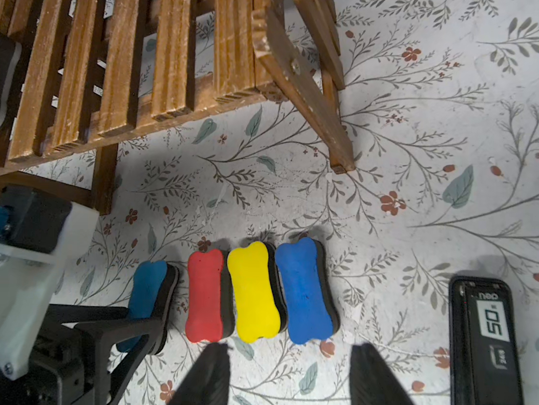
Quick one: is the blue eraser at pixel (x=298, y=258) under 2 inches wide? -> yes
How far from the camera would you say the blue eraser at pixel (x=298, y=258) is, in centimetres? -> The depth is 26.2 centimetres.
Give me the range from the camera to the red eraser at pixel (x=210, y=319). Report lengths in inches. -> The camera is 10.9 inches from the red eraser at pixel (x=210, y=319).
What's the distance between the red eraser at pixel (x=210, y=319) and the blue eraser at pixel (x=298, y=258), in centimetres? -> Somewhere around 9.2 centimetres.
